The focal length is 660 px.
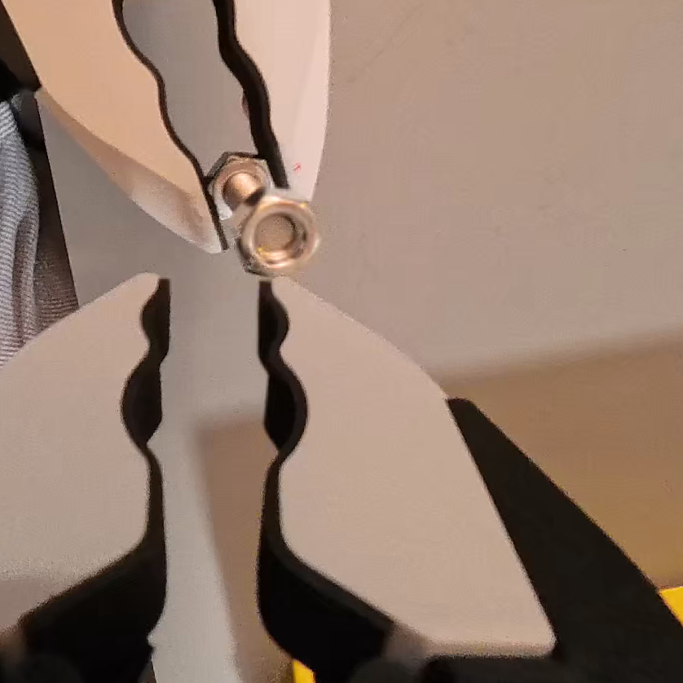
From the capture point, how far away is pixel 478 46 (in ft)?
0.96

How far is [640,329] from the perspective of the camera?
0.35m

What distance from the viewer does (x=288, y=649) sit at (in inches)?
3.11

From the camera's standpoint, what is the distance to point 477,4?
28.8cm

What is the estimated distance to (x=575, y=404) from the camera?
14.09 inches

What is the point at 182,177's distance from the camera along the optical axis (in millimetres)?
145

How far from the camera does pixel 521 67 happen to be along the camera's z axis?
30.1 cm
